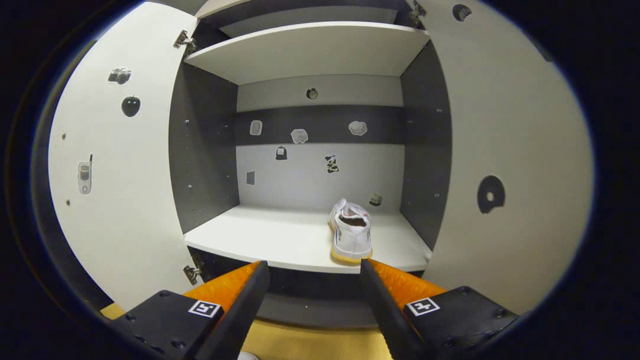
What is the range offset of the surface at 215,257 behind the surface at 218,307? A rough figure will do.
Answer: 34 centimeters
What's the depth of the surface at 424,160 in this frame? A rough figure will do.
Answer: 34 centimeters
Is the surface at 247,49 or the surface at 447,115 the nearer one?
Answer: the surface at 447,115
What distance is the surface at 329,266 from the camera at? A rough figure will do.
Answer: 25 centimeters
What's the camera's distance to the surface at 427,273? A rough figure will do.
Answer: 22 centimeters
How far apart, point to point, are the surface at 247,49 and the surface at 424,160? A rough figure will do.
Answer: 46 centimeters
